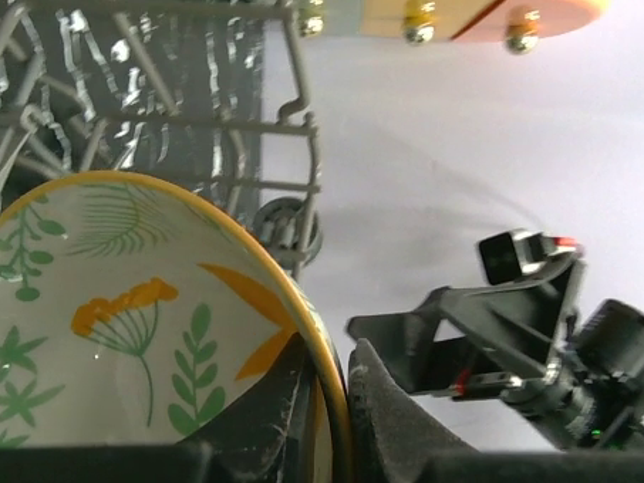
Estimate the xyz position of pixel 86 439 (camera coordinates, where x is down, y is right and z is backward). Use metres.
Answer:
(0.059, -0.070, -0.163)

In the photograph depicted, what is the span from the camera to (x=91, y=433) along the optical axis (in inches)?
6.46

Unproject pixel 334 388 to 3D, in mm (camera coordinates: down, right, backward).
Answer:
(28, 2, -105)

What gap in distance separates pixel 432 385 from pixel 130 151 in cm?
26.8

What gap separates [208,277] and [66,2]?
0.135 m

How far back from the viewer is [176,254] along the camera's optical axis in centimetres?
15.4

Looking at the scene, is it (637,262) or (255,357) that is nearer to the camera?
(255,357)

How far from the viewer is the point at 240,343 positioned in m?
0.156

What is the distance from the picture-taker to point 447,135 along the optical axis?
52.0 cm

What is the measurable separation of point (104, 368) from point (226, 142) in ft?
0.862

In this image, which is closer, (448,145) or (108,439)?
(108,439)

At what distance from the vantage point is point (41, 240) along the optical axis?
0.152m

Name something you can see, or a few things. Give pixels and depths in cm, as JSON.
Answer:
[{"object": "orange-and-green bowl", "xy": [122, 327], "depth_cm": 16.6}]

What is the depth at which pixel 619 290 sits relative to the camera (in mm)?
536

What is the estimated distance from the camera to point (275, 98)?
514 millimetres

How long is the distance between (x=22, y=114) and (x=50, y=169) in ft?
0.084

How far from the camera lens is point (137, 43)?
0.270 metres

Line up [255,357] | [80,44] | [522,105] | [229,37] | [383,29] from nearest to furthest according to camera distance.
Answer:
[255,357], [80,44], [229,37], [383,29], [522,105]
